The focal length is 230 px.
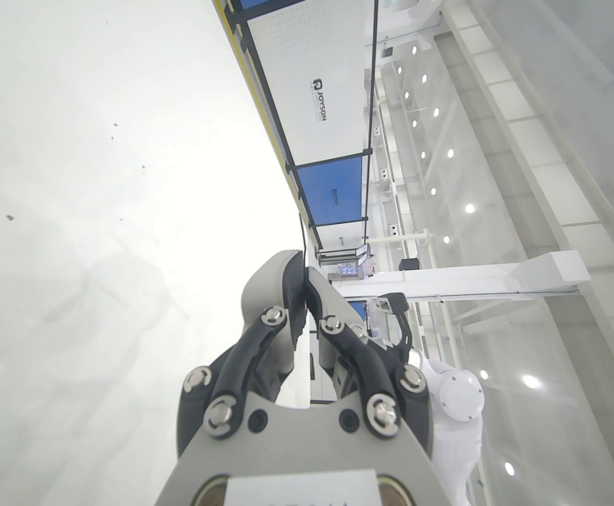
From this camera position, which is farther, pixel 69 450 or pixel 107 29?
pixel 107 29

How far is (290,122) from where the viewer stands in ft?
7.177

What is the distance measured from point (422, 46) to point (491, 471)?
33.849ft

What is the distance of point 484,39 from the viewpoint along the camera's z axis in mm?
4303

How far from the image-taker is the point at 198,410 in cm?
6.9

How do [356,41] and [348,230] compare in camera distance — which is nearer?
[356,41]

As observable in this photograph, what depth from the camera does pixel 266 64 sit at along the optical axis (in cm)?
179.5

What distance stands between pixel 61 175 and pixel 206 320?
159 mm

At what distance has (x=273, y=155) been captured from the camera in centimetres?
48.9

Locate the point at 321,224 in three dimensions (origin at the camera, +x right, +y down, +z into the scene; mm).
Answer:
(266, -695, 3498)

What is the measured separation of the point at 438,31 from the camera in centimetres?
507.0

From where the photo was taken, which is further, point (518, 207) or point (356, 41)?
point (518, 207)

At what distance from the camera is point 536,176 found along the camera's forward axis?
3733 mm

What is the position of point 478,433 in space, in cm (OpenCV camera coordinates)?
(29.0, 27.9, 35.3)

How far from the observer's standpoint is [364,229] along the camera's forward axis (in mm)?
3429

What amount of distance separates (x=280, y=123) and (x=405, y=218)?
5069 millimetres

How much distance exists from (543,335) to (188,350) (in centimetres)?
565.8
